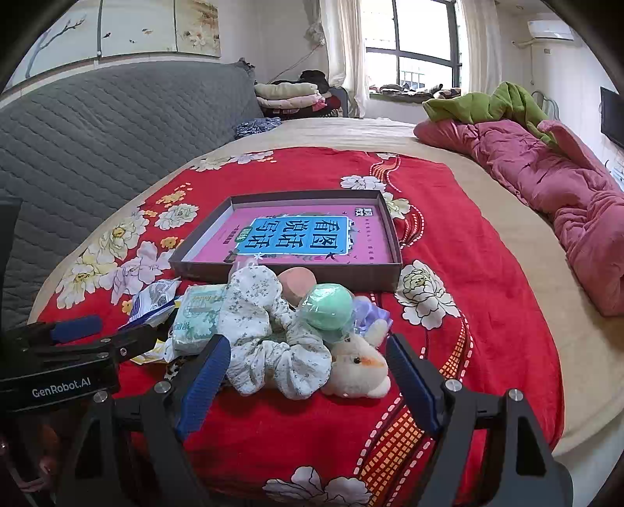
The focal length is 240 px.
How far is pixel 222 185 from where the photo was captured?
1.845 ft

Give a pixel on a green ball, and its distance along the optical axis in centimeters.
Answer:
(328, 306), 17.8 centimeters

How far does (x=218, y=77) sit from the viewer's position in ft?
3.312

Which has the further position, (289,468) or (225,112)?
(225,112)

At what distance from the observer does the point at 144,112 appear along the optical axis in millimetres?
588

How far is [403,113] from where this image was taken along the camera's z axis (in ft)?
7.226

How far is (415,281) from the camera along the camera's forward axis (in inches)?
9.94

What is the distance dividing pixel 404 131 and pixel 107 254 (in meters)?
1.461

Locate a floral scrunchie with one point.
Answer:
[269, 335]

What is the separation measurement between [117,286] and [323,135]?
3.449 feet

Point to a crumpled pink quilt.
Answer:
[566, 195]

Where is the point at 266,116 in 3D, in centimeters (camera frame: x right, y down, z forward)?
(-35.8, -129.2, 165.6)

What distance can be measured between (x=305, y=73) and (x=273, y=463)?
304.8cm

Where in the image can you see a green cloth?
(488, 105)

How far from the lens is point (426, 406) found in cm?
6.7

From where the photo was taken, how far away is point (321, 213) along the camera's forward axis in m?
0.417

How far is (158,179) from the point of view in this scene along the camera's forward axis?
72.8cm

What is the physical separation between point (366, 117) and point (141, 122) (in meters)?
2.463

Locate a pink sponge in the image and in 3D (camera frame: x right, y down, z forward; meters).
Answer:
[298, 287], at (-0.011, 0.014, 0.241)

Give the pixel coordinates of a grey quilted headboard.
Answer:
[98, 137]

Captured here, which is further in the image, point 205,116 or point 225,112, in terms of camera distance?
point 225,112

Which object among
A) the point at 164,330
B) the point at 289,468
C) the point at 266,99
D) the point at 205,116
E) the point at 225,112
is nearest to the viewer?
the point at 289,468

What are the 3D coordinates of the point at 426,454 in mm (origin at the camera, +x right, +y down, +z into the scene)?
(90, 140, 129)
